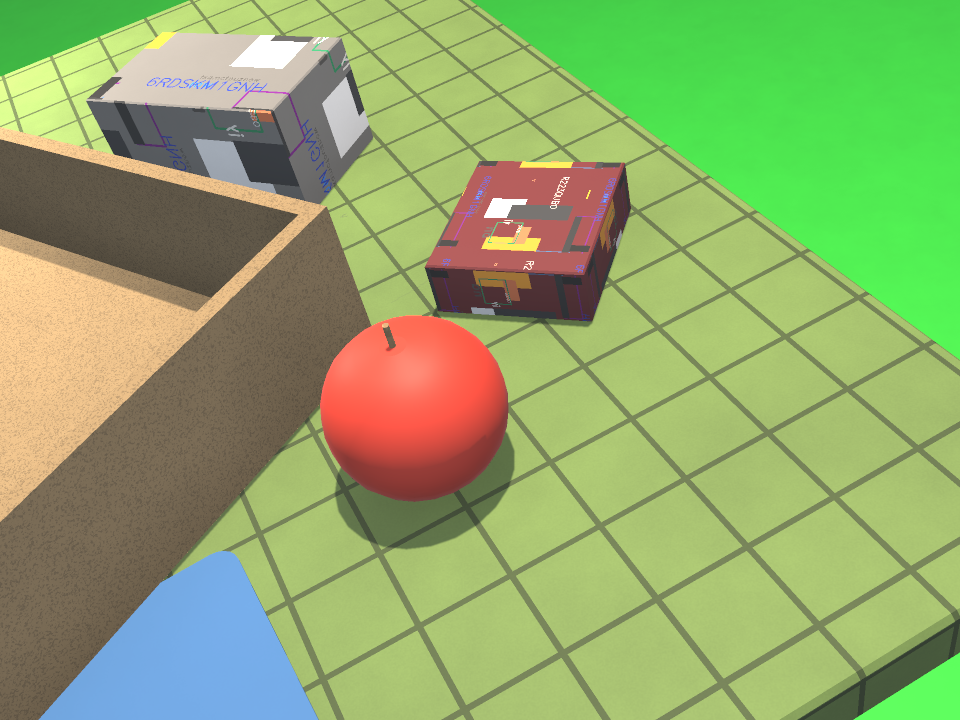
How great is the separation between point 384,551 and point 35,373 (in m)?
0.22

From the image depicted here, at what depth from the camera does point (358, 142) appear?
1.946ft

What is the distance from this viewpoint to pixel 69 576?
1.202ft

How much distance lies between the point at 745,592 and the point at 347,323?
20.2 centimetres

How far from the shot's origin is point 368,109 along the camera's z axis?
632 mm

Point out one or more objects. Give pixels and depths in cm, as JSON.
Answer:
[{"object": "box", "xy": [239, 110], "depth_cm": 52.9}]

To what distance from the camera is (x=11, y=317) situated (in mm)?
544

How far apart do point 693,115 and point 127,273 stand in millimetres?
1330

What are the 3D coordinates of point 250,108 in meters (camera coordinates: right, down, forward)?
(-0.114, -0.125, 0.527)

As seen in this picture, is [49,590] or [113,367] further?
[113,367]

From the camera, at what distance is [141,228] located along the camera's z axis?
51.2cm

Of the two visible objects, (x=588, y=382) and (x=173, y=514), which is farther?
(x=588, y=382)

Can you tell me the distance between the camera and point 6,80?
2.519 ft

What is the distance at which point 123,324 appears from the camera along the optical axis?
521 mm

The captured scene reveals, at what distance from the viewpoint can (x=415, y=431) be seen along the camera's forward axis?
1.200ft

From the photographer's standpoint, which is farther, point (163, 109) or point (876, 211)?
point (876, 211)

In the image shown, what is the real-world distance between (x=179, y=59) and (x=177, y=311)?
0.16 m

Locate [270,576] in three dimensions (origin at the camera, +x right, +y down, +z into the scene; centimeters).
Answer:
(-7.8, 8.1, 39.8)
